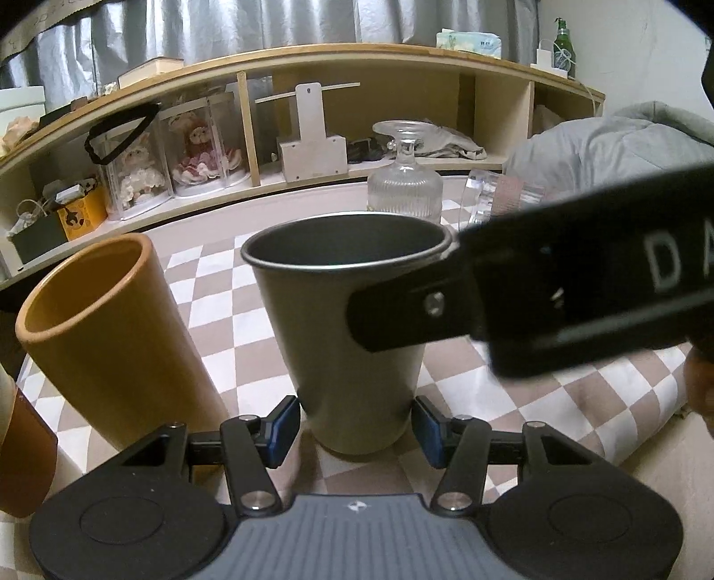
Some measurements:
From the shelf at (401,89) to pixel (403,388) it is 94 centimeters.
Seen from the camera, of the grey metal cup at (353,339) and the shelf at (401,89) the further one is the shelf.
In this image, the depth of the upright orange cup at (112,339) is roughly 9 centimeters.
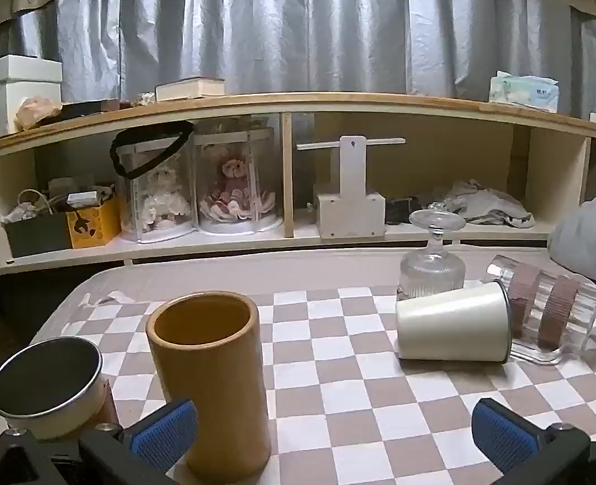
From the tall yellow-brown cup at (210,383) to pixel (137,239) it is 71 centimeters.
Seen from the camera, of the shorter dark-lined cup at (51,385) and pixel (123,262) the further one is pixel (123,262).
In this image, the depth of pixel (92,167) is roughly 100 centimeters.
